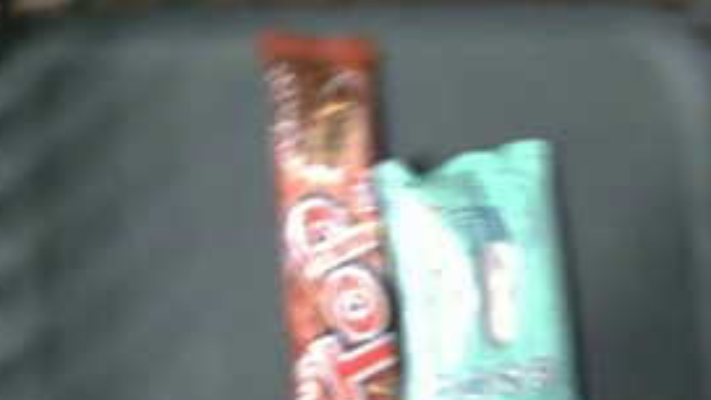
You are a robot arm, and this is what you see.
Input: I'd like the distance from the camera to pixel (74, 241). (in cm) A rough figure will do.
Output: About 38cm.
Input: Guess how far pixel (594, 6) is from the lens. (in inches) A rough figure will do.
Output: About 16in.
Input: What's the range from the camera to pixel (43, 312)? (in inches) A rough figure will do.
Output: About 15in.
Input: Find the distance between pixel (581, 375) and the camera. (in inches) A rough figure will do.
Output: About 15in.
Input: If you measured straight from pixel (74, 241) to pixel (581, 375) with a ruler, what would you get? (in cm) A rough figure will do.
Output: About 23cm.
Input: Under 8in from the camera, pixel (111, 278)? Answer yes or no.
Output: No.
